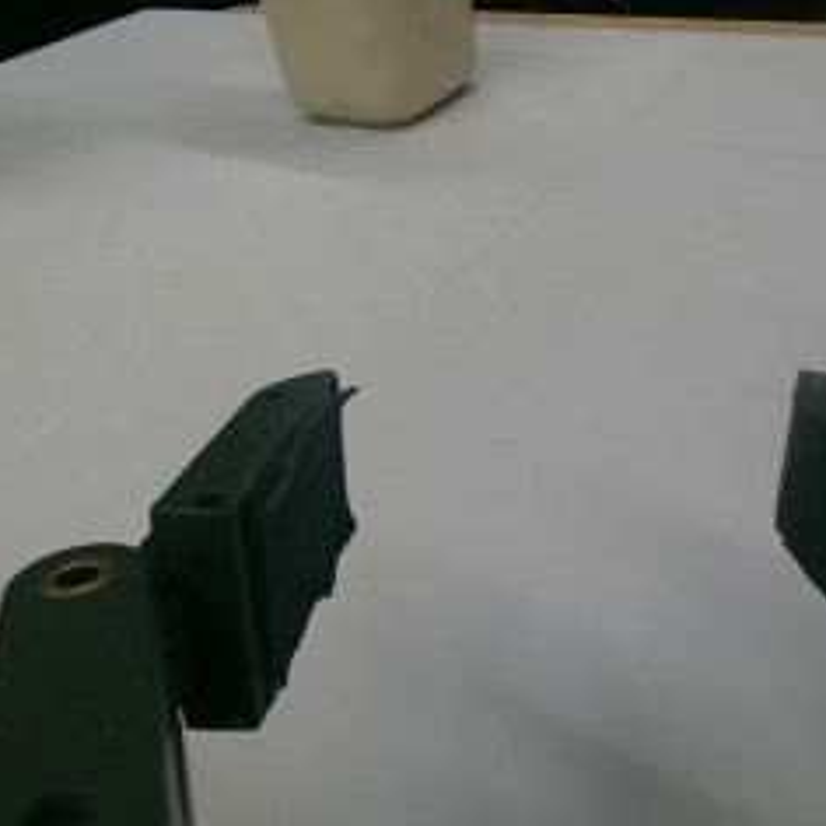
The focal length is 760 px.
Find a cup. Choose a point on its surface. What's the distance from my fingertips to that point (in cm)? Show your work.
Where the fingertips would meet: pixel (563, 450), depth ≈ 11.2 cm
Cup: pixel (369, 50), depth ≈ 33.6 cm
Forward = object depth - fingertip depth = 33.6 - 11.2 = 22.4 cm
Right of the fingertips ≈ -6.8 cm
Down from the fingertips ≈ -16.4 cm
Distance = √(forward² + right² + down²) = √(22.4² + (-6.8)² + (-16.4)²) = 28.6 cm
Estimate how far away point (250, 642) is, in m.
0.072
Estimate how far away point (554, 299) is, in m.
0.237
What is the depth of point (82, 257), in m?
0.297
